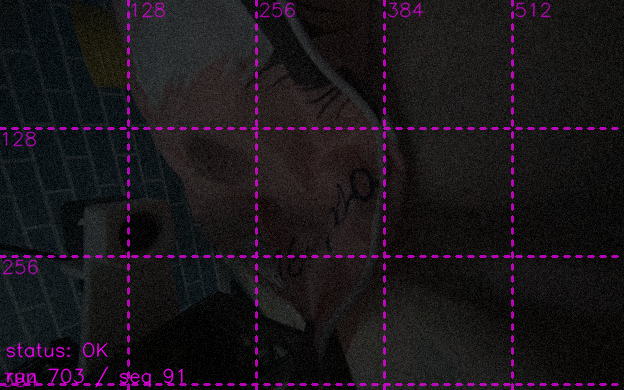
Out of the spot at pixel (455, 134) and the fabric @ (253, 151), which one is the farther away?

the fabric @ (253, 151)

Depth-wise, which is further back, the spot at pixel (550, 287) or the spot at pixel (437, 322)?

the spot at pixel (437, 322)

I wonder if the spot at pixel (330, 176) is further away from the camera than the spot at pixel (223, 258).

no

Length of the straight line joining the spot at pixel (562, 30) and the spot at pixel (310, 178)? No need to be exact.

roughly 4 in

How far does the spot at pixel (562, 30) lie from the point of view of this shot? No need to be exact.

roughly 2 in

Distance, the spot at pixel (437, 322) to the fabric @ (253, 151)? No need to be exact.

roughly 5 in

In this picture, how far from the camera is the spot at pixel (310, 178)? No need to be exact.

roughly 4 in

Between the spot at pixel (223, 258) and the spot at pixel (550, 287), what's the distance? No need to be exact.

roughly 22 in

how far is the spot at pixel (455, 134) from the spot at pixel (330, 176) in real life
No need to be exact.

roughly 2 in

